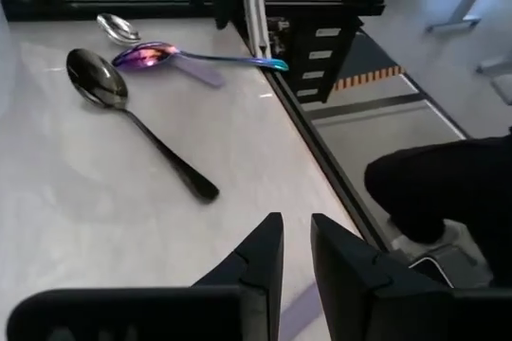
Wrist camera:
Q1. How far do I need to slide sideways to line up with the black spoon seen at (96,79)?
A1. left 6.7 inches

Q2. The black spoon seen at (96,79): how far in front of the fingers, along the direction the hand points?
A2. 7.7 inches

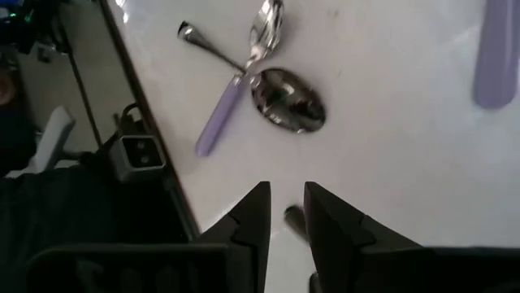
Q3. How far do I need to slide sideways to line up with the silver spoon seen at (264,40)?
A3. left 0.4 inches

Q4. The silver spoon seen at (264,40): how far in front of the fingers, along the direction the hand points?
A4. 5.7 inches

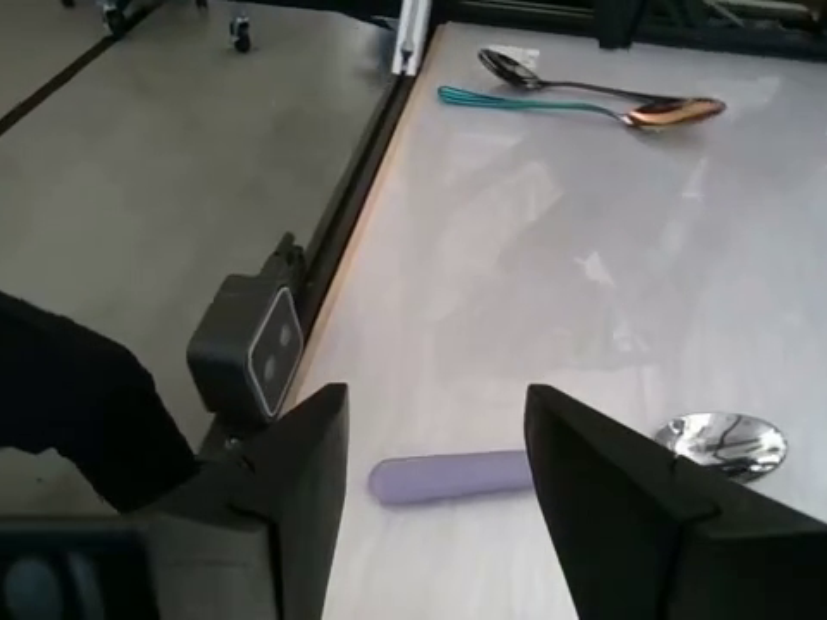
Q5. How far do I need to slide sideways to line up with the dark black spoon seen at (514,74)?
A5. right 3.5 inches

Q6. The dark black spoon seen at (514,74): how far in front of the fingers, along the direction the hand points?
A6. 14.7 inches

